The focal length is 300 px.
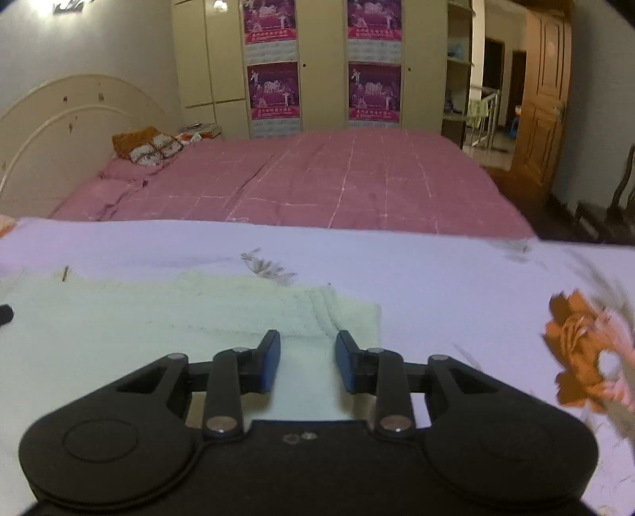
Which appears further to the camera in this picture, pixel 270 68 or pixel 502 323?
pixel 270 68

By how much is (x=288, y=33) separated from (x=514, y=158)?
2566 millimetres

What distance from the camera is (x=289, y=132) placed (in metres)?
2.128

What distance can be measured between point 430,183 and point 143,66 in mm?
1965

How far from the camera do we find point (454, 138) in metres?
2.292

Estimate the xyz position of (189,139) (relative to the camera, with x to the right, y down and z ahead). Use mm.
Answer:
(-841, -919, 1791)

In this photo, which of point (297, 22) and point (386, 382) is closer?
point (386, 382)

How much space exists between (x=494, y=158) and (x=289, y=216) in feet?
11.208

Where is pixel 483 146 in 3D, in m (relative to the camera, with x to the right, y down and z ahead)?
(2.448, -1.781, 3.444)

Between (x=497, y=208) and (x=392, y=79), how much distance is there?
152.5 centimetres

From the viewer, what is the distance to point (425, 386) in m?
0.085

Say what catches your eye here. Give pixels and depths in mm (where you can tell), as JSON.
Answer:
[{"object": "garment", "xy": [159, 318], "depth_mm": 156}, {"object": "orange printed flower", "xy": [580, 353]}]

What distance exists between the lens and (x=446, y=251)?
0.762 ft

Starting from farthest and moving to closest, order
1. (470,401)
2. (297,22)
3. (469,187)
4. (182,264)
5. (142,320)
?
(297,22) → (469,187) → (182,264) → (142,320) → (470,401)

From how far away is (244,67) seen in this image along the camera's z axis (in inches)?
71.37

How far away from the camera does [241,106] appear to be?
201.6 centimetres

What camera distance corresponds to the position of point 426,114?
192.6 centimetres

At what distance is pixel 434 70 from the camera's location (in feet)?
5.551
